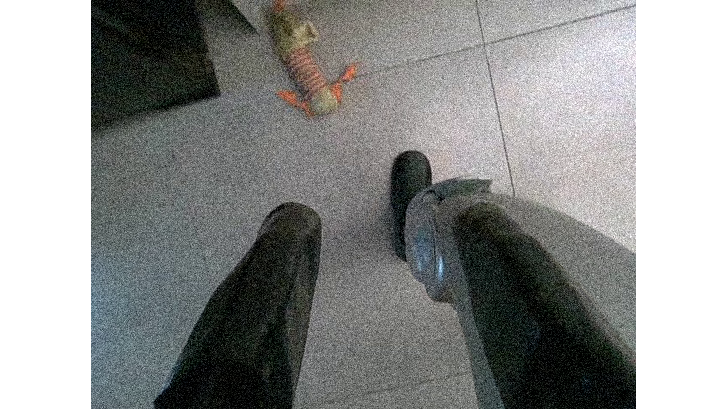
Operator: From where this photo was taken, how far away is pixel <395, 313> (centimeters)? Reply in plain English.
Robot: Estimated at 63.1 cm.
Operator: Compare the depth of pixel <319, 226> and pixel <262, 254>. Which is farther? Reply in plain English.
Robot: Farther: pixel <319, 226>
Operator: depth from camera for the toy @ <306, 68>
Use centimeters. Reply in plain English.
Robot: Around 55.7 cm.
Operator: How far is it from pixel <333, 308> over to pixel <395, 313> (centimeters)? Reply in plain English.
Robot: 11.4 cm or so.
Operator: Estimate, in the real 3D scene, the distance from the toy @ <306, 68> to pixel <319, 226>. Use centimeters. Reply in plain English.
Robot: About 51.9 cm.
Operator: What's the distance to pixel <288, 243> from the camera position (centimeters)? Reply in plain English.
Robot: 7.4 cm or so.
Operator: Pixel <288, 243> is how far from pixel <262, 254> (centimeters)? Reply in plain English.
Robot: They're about 0.6 cm apart.
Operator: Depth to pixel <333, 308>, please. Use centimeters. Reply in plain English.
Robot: The depth is 63.2 cm.
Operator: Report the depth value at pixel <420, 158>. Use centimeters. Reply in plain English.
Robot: It's 59.0 cm away.
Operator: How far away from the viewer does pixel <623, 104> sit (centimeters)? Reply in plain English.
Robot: It's 58.7 cm away.
